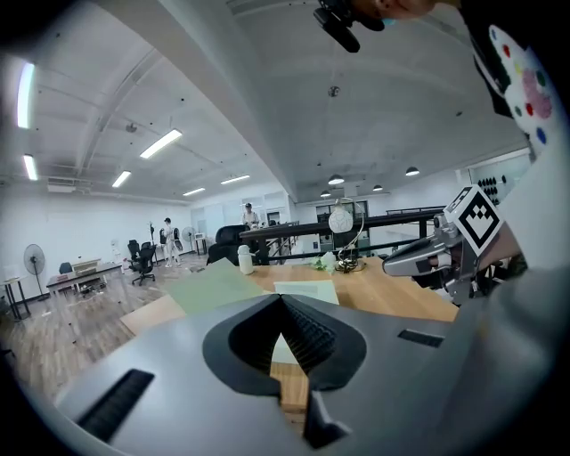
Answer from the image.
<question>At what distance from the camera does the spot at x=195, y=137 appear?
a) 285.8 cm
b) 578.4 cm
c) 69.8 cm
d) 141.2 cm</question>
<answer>a) 285.8 cm</answer>
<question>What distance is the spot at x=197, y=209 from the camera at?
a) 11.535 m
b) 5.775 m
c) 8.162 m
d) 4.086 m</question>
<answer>b) 5.775 m</answer>
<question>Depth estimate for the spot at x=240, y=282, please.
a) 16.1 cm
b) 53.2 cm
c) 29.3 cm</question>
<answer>b) 53.2 cm</answer>
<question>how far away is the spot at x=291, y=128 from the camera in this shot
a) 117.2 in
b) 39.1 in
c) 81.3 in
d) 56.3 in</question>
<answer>a) 117.2 in</answer>
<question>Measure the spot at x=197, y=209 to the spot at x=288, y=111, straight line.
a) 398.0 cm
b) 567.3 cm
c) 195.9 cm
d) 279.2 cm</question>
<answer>b) 567.3 cm</answer>
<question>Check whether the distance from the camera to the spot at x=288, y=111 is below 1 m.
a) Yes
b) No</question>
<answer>b) No</answer>
